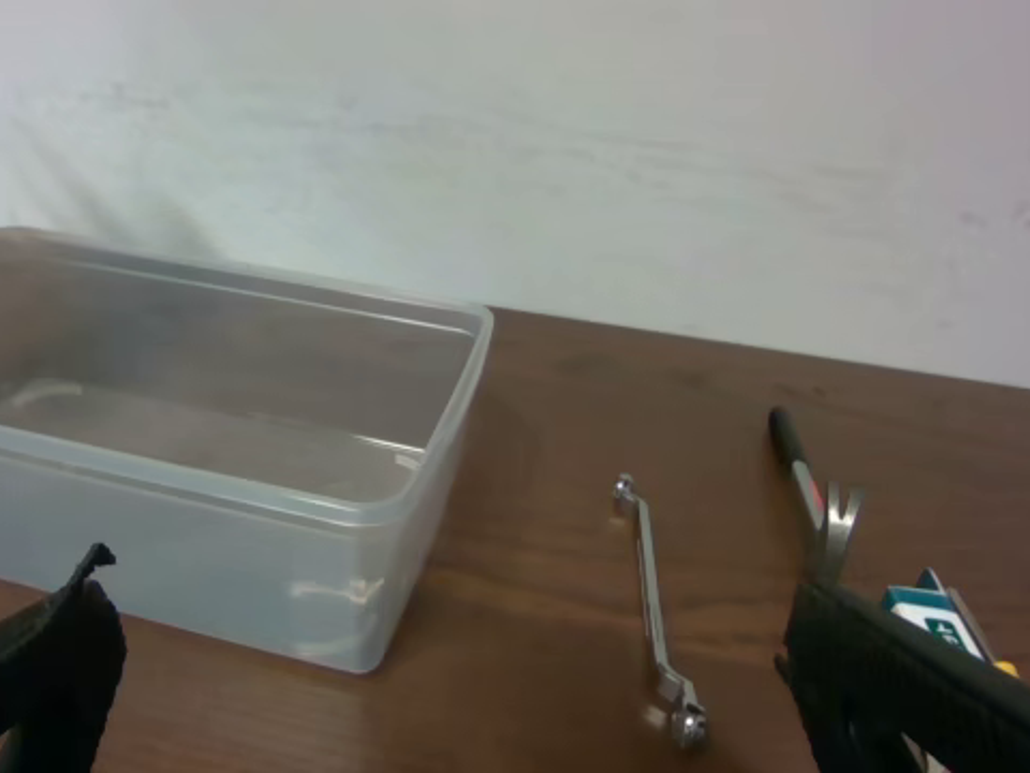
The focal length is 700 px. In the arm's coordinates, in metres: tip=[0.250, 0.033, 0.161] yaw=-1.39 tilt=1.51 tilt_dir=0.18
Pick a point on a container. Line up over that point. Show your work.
Container: at (198, 415)
Where the gripper would land: below the picture
Gap right in the picture ≈ -0.152 m
Gap up in the picture ≈ 0.313 m
Picture right, in the arm's axes = (cos(yaw), sin(yaw)) = (cos(-1.39), sin(-1.39)) = (0.180, -0.984)
Picture up, in the arm's axes = (-sin(yaw), cos(yaw)) = (0.984, 0.180)
Move = gap right * picture right + gap up * picture up = -0.152 * (0.180, -0.984) + 0.313 * (0.984, 0.180) = (0.281, 0.206) m
Goal = tip + move = (0.250, 0.033) + (0.281, 0.206) = (0.531, 0.239) m
Length of the move = sqrt(0.281^2 + 0.206^2) = 0.348 m
Lined up to begin with (within 0.02 m)? 0.348 >= 0.02, so no
